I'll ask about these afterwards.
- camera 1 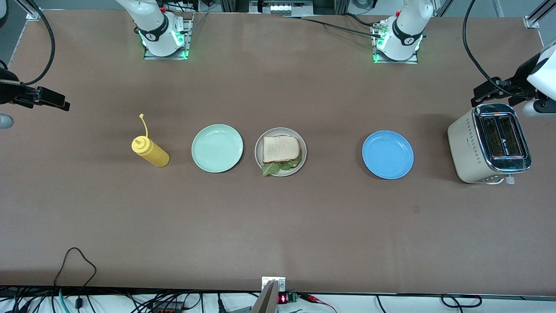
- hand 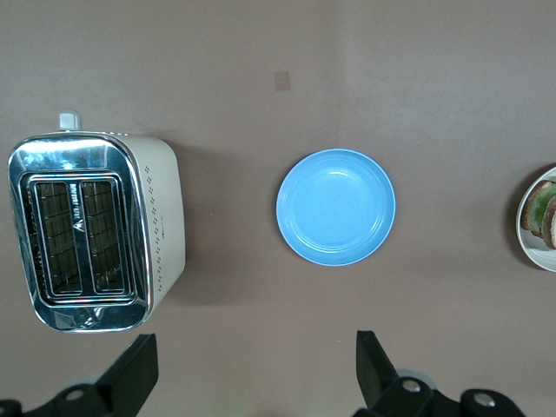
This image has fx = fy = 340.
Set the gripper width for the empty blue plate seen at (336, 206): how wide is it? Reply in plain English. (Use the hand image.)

The empty blue plate seen at (336, 206) is roughly 7.9 inches across.

